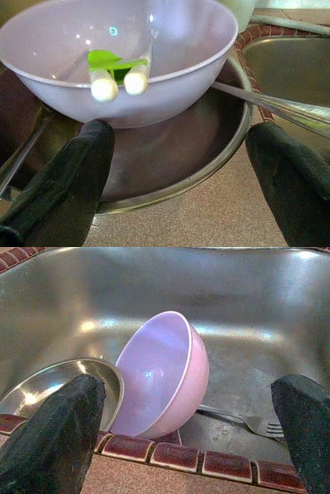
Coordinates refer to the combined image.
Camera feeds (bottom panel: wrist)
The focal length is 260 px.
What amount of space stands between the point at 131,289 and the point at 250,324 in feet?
0.638

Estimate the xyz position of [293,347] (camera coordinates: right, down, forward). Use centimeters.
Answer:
(18.3, -3.3, 36.2)

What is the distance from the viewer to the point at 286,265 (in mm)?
329

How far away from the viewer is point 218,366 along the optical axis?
37.6cm

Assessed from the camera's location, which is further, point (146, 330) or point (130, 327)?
point (130, 327)

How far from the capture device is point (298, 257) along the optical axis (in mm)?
320

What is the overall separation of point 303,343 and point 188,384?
8.75 inches

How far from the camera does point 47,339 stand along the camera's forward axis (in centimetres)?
37.4

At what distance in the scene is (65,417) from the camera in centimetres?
7.0

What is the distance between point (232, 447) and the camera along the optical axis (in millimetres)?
279

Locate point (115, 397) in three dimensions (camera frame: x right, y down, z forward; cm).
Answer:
(-5.4, 3.0, 28.6)

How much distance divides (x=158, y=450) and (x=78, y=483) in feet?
0.136

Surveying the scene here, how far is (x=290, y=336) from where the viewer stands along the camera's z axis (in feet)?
1.206

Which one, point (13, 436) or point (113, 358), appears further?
point (113, 358)

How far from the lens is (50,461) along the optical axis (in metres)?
0.063

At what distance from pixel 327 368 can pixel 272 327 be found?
0.104 m

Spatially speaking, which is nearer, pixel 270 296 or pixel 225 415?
pixel 225 415
